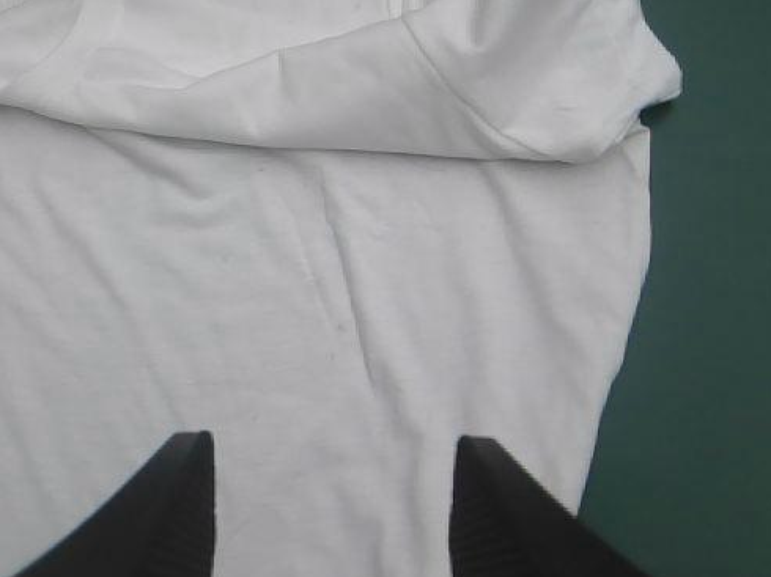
end effector to the neckline at column 13, row 8 axial: 388 mm
jaw tip to the folded-over sleeve at column 546, row 87 distance: 302 mm
side offset the neckline at column 13, row 8: Left 186 mm
gripper line to the neckline at column 13, row 8, vertical (wrist cam): Up 63 mm
